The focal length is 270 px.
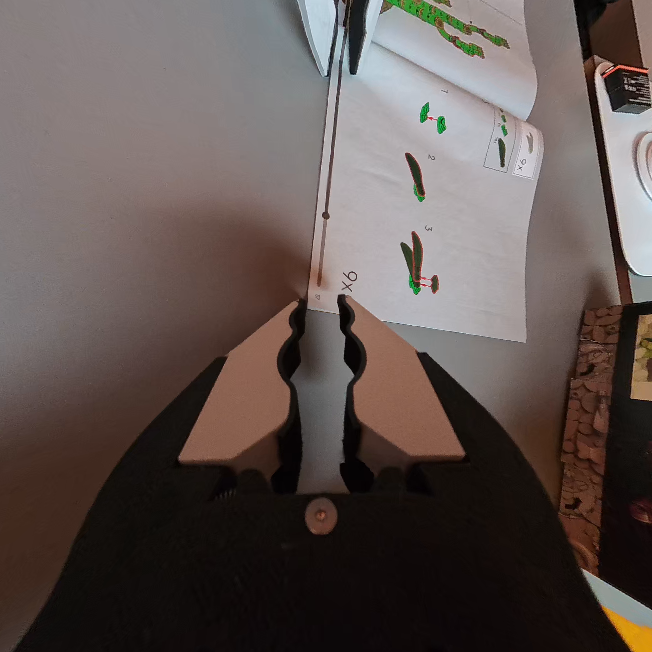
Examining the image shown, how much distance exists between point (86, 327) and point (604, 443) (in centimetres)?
31.9

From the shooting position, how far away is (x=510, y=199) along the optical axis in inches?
8.67

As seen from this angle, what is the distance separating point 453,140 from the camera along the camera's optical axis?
0.670 feet

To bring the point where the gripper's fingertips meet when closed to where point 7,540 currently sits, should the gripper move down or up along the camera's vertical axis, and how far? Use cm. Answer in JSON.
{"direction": "down", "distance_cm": 9.7}

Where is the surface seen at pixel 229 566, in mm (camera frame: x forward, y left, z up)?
(44, 16, -39)

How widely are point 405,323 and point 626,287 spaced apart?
0.252 meters

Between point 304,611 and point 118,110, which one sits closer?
point 304,611

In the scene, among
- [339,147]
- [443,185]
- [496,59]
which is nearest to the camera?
[339,147]

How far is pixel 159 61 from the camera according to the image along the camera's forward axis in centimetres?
14.5

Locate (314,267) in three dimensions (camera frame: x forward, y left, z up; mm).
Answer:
(162, 7, 35)

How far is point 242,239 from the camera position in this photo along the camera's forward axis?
15.0cm

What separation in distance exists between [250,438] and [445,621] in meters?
0.048

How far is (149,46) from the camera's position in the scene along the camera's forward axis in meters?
0.144

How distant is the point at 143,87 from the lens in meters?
0.141

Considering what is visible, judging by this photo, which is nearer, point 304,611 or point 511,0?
point 304,611

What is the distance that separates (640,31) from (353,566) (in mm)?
606

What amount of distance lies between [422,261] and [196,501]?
18.0cm

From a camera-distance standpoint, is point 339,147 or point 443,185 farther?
point 443,185

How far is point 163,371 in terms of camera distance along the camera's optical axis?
0.431ft

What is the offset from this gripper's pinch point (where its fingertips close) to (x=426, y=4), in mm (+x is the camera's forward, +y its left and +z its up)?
(53, -78, 229)

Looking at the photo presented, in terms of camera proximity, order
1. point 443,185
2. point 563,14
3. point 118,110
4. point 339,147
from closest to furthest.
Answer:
1. point 118,110
2. point 339,147
3. point 443,185
4. point 563,14

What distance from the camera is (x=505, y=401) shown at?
199mm

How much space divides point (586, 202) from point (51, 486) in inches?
16.76

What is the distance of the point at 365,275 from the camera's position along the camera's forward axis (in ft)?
0.566

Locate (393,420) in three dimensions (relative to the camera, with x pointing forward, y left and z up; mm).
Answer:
(72, -18, -25)

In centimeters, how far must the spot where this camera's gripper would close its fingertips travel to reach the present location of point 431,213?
10.9

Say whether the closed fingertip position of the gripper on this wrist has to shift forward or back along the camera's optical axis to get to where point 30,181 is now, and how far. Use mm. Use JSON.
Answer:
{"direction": "back", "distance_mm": 31}
